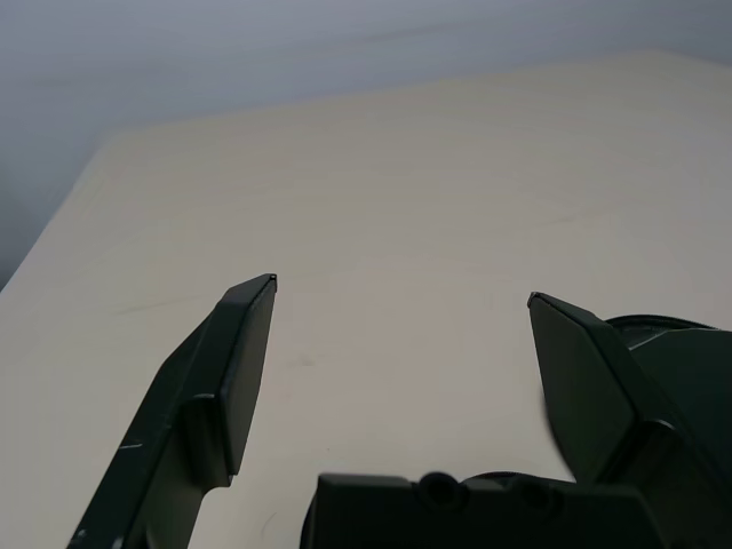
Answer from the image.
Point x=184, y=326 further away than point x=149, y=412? Yes
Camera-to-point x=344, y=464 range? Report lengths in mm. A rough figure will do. 233
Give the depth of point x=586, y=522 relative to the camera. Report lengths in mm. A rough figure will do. 56
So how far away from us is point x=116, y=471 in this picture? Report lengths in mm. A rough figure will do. 63
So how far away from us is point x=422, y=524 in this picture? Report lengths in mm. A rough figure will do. 56
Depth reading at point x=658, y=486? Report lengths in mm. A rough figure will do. 78
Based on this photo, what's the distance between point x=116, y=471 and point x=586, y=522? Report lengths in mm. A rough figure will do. 64
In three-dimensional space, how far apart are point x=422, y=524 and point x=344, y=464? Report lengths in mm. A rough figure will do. 191
